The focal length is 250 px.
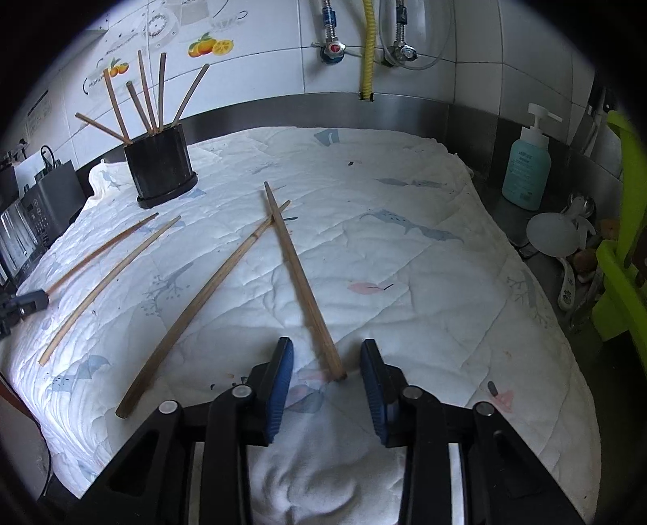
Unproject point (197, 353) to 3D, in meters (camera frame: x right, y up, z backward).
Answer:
(-0.074, -0.043, -0.126)

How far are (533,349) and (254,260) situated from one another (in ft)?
0.69

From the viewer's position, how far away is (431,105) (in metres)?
0.39

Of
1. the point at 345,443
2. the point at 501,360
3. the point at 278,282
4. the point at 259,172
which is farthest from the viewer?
the point at 259,172

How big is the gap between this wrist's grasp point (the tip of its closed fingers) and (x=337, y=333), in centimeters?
1.1

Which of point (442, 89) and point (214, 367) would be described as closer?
point (214, 367)

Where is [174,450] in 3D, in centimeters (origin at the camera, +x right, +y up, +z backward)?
(-4.4, -5.0, -4.9)

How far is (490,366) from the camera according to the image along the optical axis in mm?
112

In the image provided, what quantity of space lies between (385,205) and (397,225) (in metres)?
0.04

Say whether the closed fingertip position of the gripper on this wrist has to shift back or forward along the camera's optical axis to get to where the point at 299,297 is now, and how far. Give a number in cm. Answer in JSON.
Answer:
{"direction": "forward", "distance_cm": 2.5}

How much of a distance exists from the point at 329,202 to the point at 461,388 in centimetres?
21.1

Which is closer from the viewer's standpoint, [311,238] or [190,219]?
[311,238]

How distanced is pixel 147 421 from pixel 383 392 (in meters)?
0.08

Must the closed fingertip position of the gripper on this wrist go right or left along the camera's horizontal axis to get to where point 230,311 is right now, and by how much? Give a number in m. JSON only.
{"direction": "left", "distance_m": 0.061}

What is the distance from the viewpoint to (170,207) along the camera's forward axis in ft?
0.95

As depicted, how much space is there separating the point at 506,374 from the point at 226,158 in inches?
20.71

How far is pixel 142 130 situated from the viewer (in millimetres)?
380

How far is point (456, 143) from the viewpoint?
16.13 inches

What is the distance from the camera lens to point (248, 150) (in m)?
0.42

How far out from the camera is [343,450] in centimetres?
8.6

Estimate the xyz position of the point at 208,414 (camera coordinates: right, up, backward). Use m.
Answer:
(-0.040, -0.046, -0.068)

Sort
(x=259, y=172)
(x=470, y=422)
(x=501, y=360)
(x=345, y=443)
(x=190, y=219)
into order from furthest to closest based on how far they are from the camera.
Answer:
(x=259, y=172), (x=190, y=219), (x=501, y=360), (x=345, y=443), (x=470, y=422)

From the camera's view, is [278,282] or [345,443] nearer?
[345,443]

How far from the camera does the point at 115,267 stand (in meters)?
0.20

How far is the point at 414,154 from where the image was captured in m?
0.35

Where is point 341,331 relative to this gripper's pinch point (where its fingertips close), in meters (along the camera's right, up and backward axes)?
(0.008, 0.007, -0.008)

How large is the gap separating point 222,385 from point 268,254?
0.11 meters
